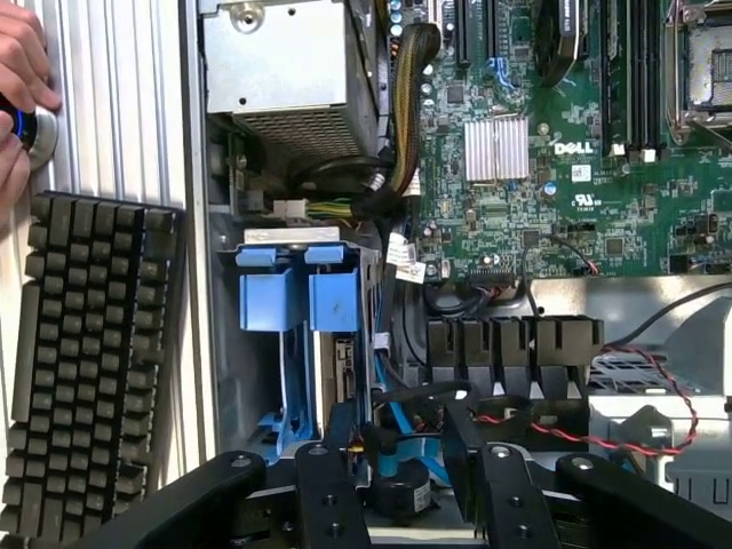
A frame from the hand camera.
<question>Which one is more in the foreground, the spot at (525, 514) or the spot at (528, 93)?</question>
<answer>spot at (525, 514)</answer>
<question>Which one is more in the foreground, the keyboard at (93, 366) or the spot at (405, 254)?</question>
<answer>spot at (405, 254)</answer>
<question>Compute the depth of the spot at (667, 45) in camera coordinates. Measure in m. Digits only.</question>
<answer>0.310</answer>
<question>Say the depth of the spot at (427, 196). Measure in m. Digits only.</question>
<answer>0.335</answer>
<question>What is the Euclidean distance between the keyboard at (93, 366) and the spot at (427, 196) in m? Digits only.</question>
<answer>0.297</answer>
